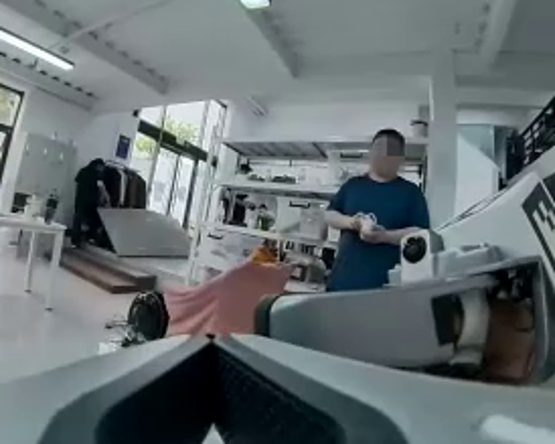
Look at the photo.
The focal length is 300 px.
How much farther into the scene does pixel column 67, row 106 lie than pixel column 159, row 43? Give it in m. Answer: ~1.19 metres
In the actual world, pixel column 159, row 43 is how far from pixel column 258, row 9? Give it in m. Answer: ~1.32 metres
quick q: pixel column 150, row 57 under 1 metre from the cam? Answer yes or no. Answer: no
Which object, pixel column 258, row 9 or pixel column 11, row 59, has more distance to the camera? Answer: pixel column 11, row 59
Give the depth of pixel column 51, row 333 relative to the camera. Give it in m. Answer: ~1.80 metres
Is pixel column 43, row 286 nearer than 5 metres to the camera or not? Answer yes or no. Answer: yes
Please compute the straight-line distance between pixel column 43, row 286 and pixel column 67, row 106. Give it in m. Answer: ~3.16 metres
